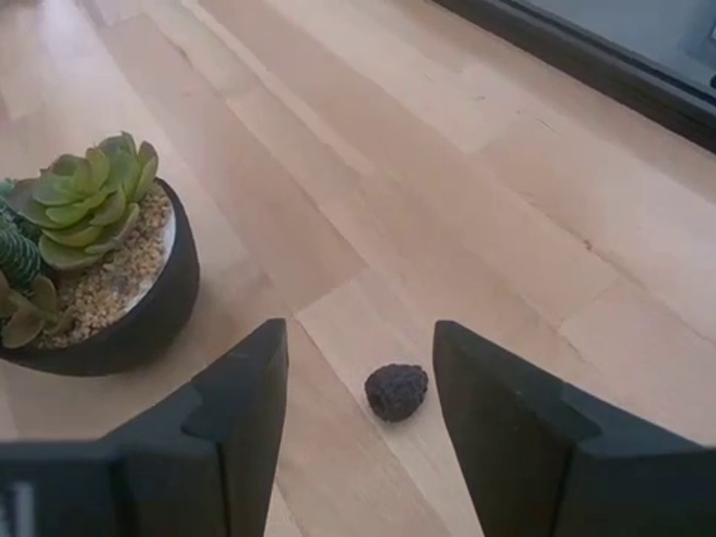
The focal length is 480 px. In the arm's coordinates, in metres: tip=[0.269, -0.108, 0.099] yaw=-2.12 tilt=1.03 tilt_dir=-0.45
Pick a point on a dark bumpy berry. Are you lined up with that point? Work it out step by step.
Dark bumpy berry: at (396, 391)
Going straight down, the gripper lands at: (389, 478)
Gap right in the picture ≈ 0.005 m
Gap up in the picture ≈ 0.031 m
Picture right, in the arm's axes = (cos(yaw), sin(yaw)) = (cos(-2.12), sin(-2.12)) = (-0.522, -0.853)
Picture up, in the arm's axes = (-sin(yaw), cos(yaw)) = (0.853, -0.522)
Move = gap right · picture right + gap up · picture up = 0.005 · (-0.522, -0.853) + 0.031 · (0.853, -0.522) = (0.024, -0.020) m
Target = tip + move = (0.269, -0.108) + (0.024, -0.020) = (0.293, -0.128) m
Distance to move = √(0.024² + (-0.020)²) = 0.031 m
Lined up (within 0.02 m)? 0.031 ≥ 0.02, so no
